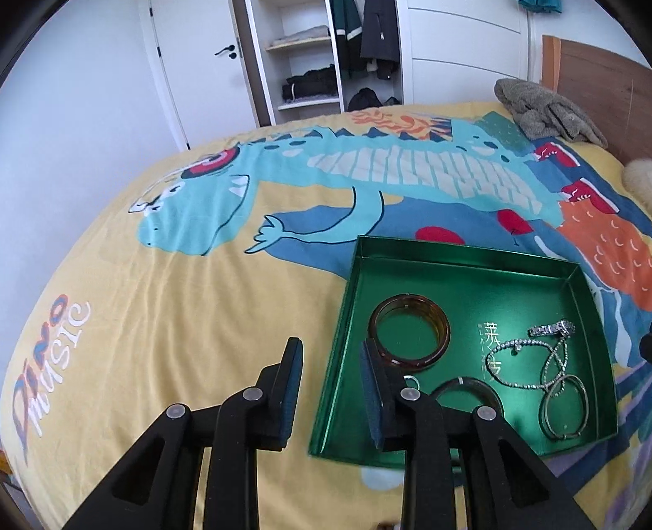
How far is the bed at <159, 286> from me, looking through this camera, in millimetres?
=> Approx. 308 mm.
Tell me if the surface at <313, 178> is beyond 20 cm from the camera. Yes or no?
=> Yes.
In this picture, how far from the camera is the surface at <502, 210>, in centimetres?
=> Approx. 30.6 cm.
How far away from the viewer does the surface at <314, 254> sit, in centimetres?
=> Approx. 30.8 cm.
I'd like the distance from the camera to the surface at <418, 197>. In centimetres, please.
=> Approx. 35.9 cm.
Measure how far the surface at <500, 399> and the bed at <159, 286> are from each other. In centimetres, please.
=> Approx. 42.5 cm.
